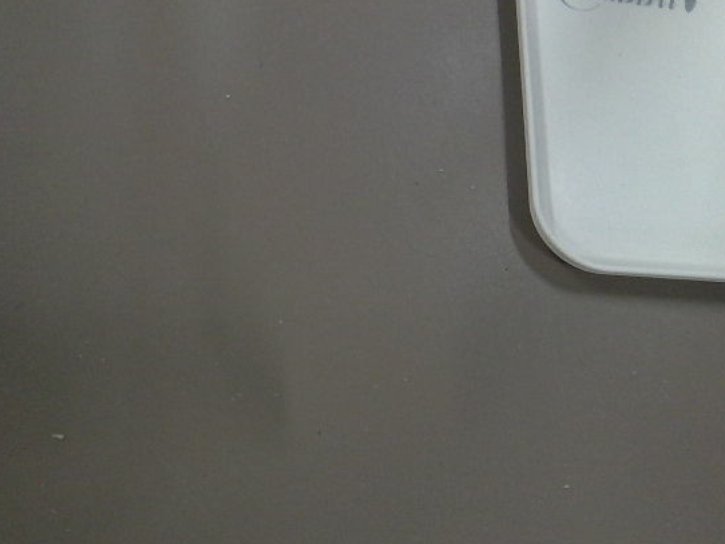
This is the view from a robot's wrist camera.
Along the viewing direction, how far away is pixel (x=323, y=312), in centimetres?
~27.5 cm
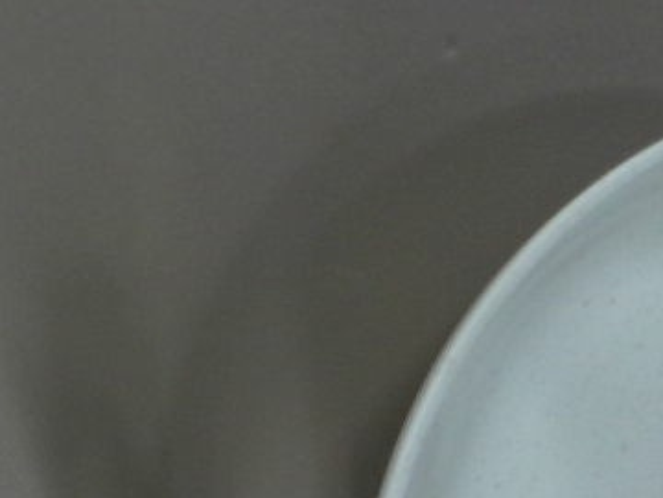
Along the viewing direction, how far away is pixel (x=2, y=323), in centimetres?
~14.1 cm
